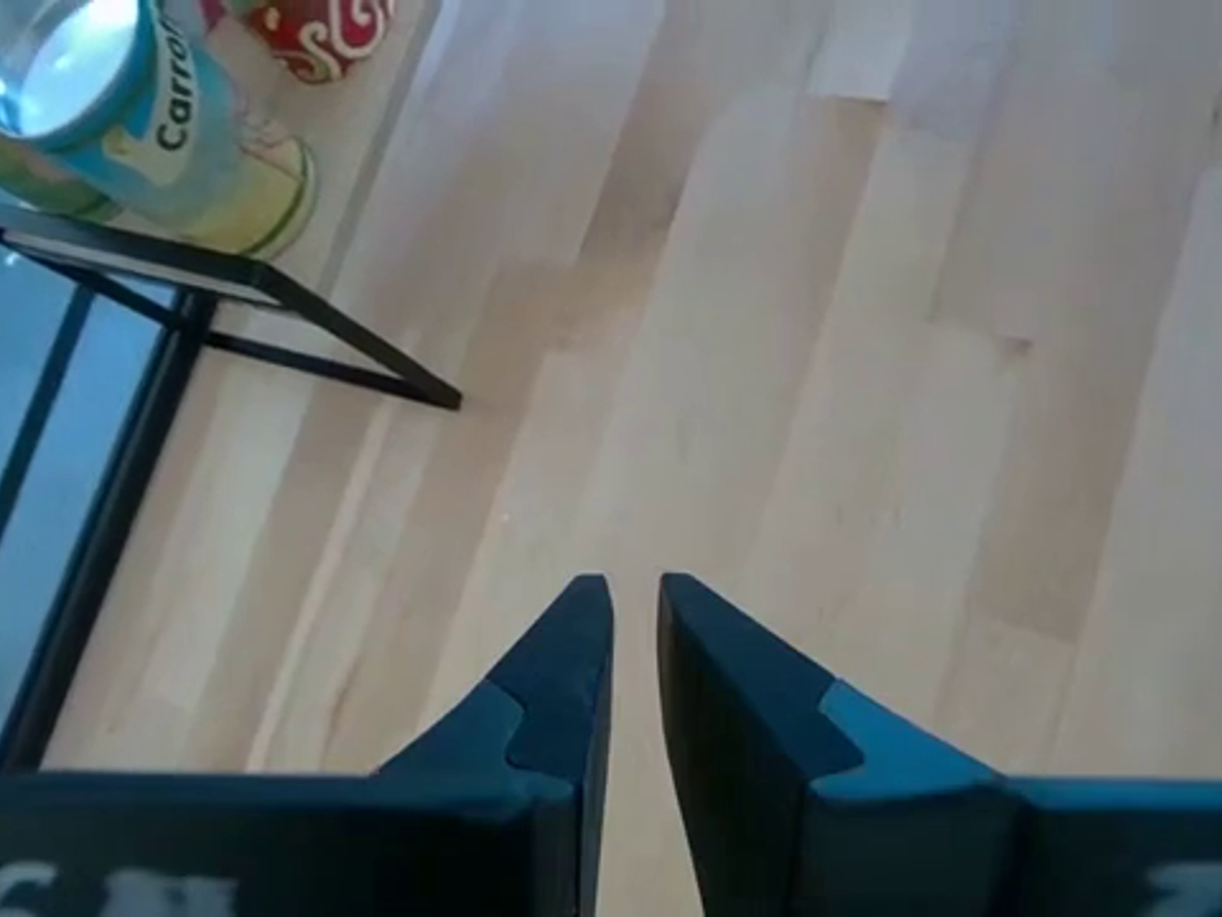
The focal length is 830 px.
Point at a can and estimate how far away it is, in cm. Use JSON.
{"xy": [110, 92], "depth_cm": 26.4}
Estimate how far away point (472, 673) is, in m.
0.437
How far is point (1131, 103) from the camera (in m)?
0.391
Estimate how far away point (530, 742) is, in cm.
6.2
